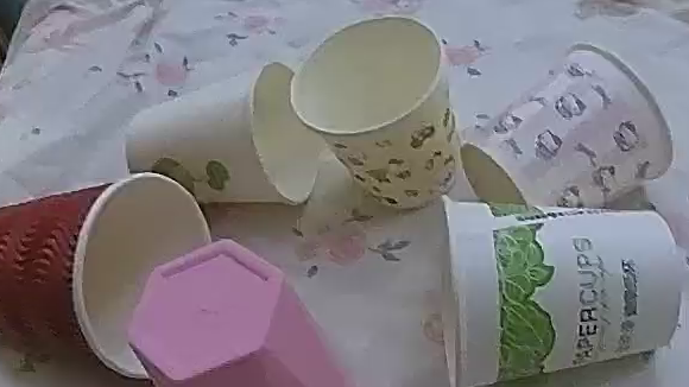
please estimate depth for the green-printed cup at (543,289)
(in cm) The green-printed cup at (543,289) sits about 24 cm away.
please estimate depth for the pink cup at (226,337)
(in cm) The pink cup at (226,337) sits about 21 cm away.
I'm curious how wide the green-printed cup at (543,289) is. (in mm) 55 mm or so.
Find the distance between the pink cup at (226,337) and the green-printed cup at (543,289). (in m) They're about 0.10 m apart.
